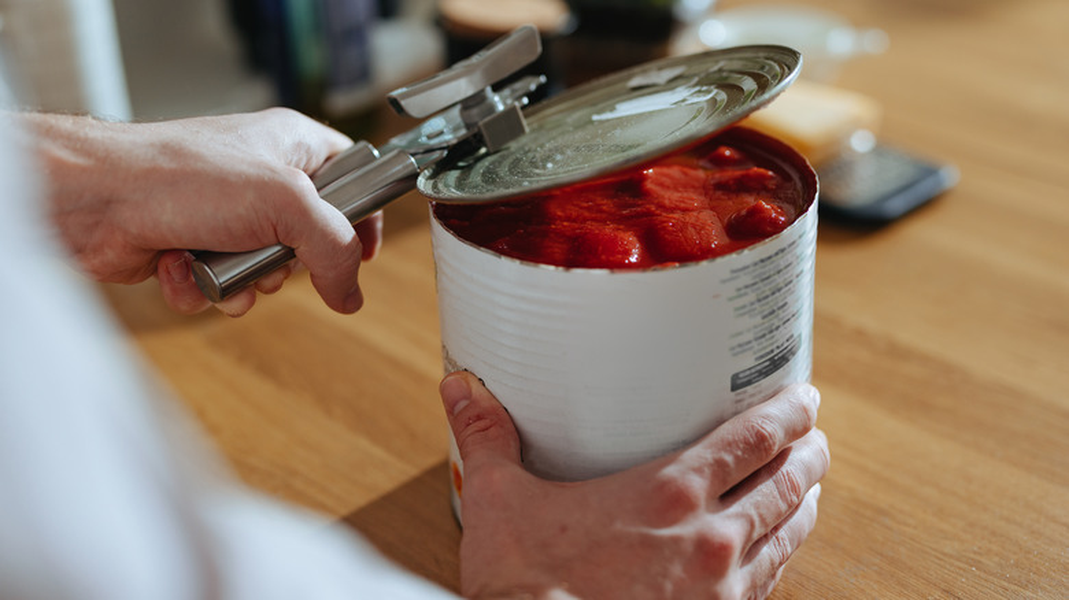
wondering how long the can lid near (617,122) is
In centimetres, please. Answer in JSON.
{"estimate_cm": 16.5}
How far is the can lid near (617,122) from me, looking through this camera? In centimetres, please. Answer in JSON.
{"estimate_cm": 60.0}
